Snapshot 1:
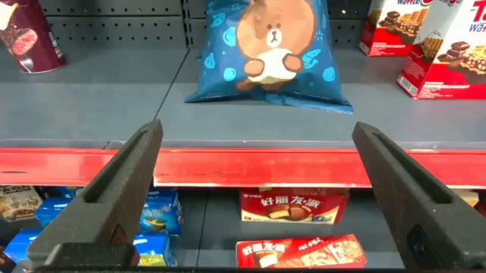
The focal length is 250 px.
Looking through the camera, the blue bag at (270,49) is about 268 millimetres away.
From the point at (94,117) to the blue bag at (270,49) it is 225 millimetres.
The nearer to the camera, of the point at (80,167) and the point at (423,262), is the point at (423,262).
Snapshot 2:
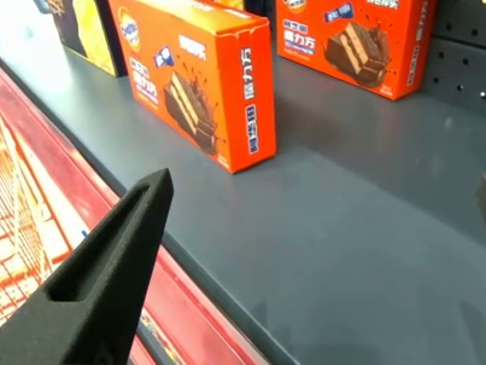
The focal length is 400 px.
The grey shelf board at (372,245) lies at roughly 220 millimetres from the camera.
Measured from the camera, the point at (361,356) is 174 millimetres away.
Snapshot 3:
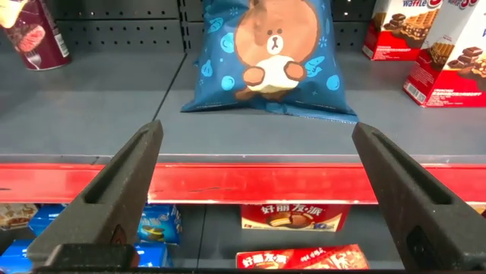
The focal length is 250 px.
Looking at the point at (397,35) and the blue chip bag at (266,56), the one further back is the point at (397,35).
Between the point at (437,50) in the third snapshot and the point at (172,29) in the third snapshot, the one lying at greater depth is the point at (172,29) in the third snapshot.
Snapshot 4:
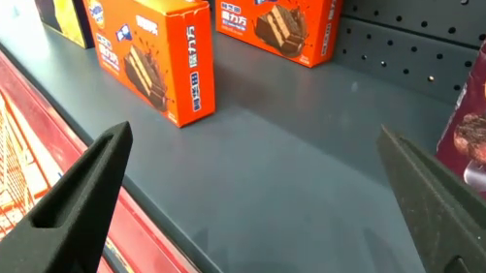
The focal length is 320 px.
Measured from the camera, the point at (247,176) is 235 millimetres away.
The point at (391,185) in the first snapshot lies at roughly 92 millimetres from the camera.
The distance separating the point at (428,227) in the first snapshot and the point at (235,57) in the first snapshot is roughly 242 millimetres.
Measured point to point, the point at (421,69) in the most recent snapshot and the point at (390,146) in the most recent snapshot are 258 millimetres apart.
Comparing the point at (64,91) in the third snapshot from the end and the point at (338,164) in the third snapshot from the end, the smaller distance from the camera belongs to the point at (338,164) in the third snapshot from the end.
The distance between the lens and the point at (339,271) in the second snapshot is 210 millimetres.
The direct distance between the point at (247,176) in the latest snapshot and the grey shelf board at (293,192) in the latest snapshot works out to 36 millimetres.
